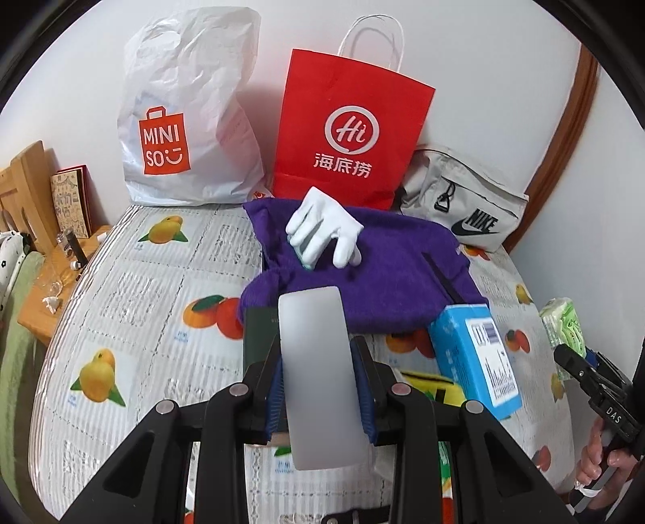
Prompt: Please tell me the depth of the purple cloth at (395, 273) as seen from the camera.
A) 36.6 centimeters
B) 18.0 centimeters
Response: A)

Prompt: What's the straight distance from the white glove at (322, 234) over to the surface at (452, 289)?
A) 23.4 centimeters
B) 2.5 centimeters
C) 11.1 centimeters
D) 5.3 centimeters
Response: A)

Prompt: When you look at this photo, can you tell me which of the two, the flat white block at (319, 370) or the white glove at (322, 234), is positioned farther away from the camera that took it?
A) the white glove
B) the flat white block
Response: A)

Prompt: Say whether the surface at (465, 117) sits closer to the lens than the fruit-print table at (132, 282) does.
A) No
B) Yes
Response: A)

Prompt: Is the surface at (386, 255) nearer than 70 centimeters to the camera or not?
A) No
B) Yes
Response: B)

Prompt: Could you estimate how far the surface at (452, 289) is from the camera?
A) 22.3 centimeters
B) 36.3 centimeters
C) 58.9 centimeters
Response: B)

